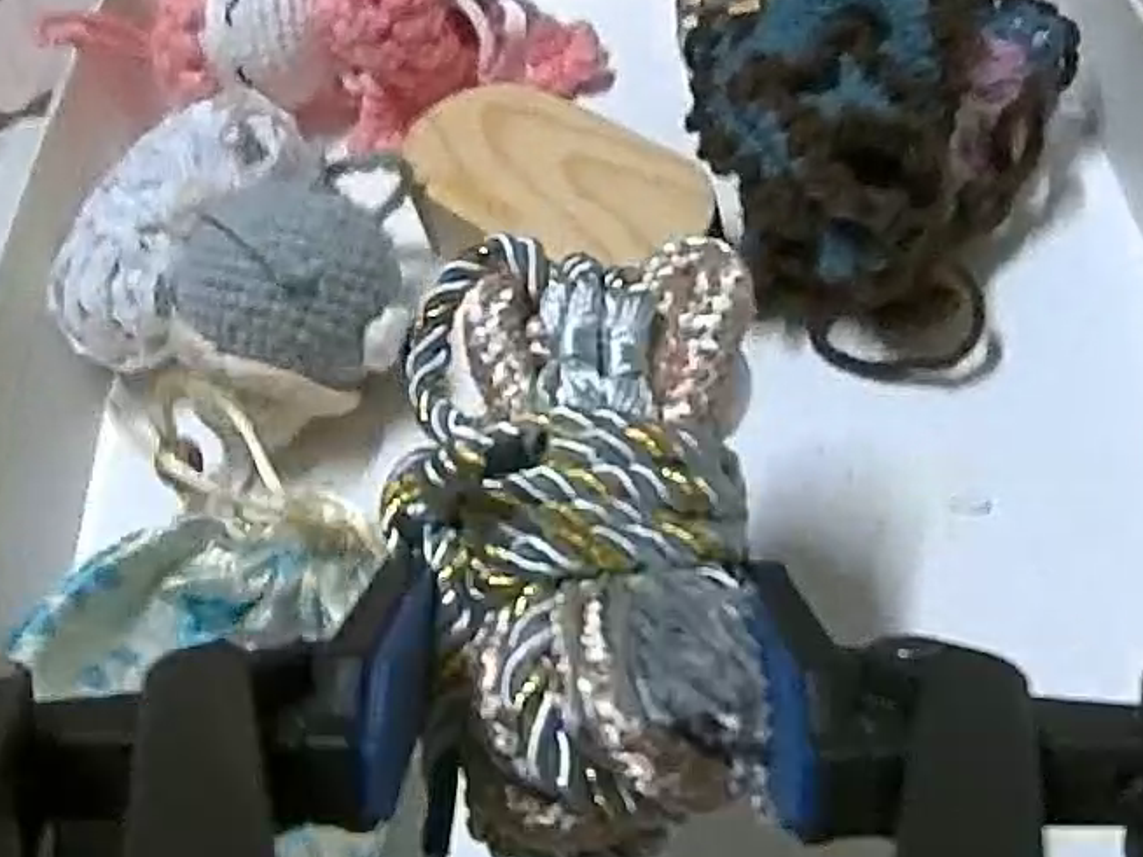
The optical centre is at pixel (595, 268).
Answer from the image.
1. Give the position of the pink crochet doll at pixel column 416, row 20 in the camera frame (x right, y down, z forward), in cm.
(-4.6, -6.1, 32.0)
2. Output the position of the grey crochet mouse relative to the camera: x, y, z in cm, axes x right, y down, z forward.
(-6.3, 0.8, 25.9)
